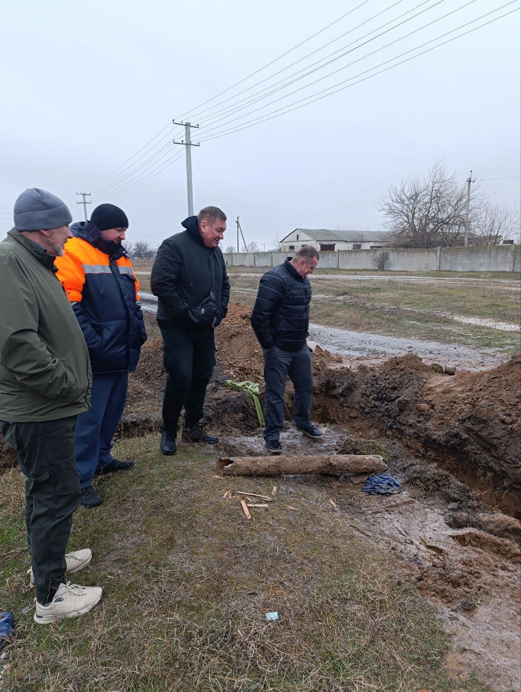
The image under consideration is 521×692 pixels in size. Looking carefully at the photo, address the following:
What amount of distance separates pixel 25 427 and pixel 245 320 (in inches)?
259

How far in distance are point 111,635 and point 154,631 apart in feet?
0.71

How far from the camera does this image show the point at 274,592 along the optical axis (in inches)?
97.7

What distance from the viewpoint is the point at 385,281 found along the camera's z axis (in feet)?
77.2

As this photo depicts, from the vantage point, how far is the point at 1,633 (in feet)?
7.62

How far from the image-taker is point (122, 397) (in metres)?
3.71

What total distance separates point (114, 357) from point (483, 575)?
284cm

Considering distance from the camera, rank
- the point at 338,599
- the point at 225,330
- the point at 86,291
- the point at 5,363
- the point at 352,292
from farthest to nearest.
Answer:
the point at 352,292
the point at 225,330
the point at 86,291
the point at 338,599
the point at 5,363

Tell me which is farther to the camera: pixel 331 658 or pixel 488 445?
pixel 488 445

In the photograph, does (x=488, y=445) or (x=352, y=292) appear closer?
(x=488, y=445)

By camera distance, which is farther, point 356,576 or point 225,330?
point 225,330

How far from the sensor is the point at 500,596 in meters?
2.62

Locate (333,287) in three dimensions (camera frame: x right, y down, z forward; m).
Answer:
(3.39, -2.71, 21.23)

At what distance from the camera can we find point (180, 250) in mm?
3859

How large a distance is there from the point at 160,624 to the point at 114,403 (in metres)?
1.78

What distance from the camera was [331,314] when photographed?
45.8ft

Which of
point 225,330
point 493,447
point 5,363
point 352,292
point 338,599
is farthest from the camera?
point 352,292

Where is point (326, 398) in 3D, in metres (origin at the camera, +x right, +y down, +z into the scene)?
(0.92, 0.74, 6.41)

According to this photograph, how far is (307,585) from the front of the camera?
2551mm

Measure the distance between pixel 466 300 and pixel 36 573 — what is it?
15.4 m

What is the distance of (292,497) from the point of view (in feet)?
11.6

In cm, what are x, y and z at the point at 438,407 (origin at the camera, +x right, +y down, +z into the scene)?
(196, 68, 502)

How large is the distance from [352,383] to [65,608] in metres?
4.58
